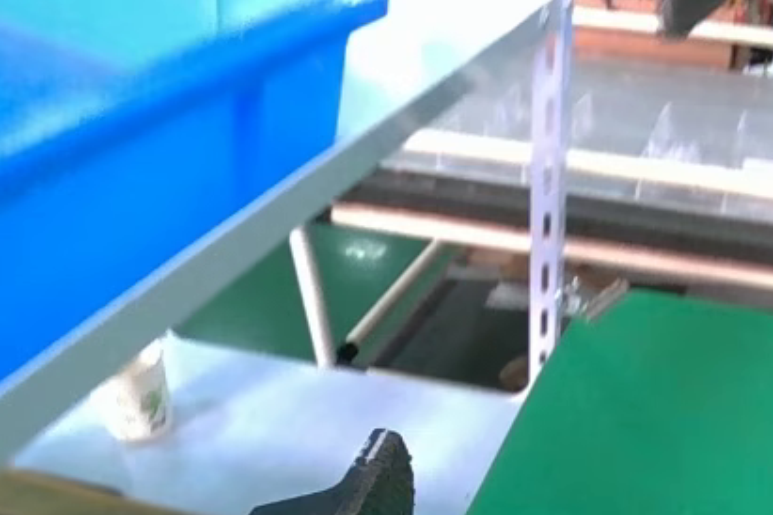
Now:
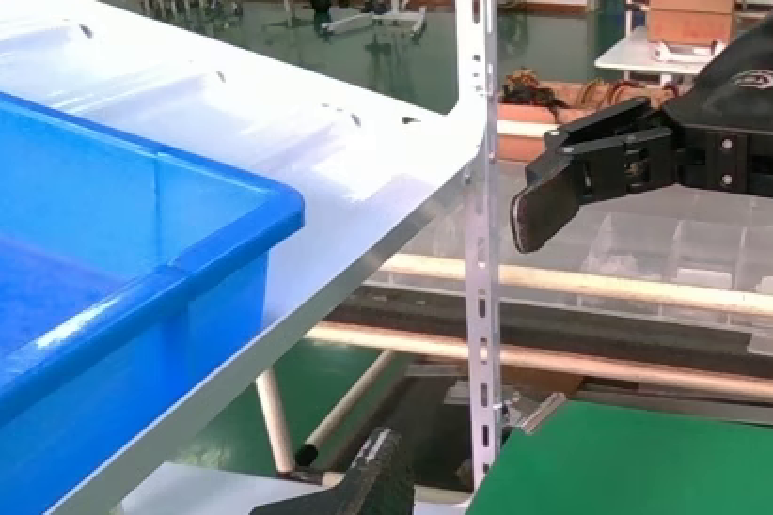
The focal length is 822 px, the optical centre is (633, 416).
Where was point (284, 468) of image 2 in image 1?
[326, 363]
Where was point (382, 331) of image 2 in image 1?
[431, 217]
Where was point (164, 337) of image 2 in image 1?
[234, 119]
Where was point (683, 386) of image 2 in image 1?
[746, 284]
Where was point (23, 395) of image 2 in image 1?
[77, 137]
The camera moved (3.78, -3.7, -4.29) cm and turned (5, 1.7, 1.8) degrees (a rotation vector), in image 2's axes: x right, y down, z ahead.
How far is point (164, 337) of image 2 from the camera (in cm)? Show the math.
Match in image 1: (234, 119)
Lens distortion: small
Corrected for the turn = (234, 119) rotated by (-5, -1.7, -1.8) degrees = (207, 207)
Shift in y = 207 - 337 = -130 px
Pixels from centre = 207 - 416 = -209 px
Depth = (focal length * move down - pixels from centre * move ahead) / shift = (822 * (-3.7) - (-209) * (-4.29)) / (-130) = (-3041.4 - 896.61) / (-130) = -3938.01 / (-130) = 30.3 cm
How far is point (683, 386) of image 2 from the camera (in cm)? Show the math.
Match in image 1: (746, 284)
Lens distortion: small
Corrected for the turn = (746, 284) rotated by (-5, -1.7, -1.8) degrees = (717, 354)
Shift in x = 717 - 683 = 34 px
Pixels from centre = 717 - 633 = 84 px
Depth = (focal length * move right - pixels from centre * move ahead) / shift = (822 * 3.78 - 84 * (-4.29)) / 34 = (3107.16 - (-360.36)) / 34 = 3467.52 / 34 = 102.0 cm
